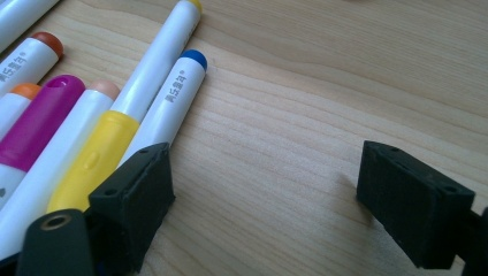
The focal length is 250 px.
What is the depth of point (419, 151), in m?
0.11
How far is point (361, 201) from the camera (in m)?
0.10
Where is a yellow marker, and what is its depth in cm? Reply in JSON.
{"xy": [115, 138], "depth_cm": 9.4}
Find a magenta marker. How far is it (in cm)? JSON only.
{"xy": [39, 117], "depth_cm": 10.3}
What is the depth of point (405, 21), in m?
0.16
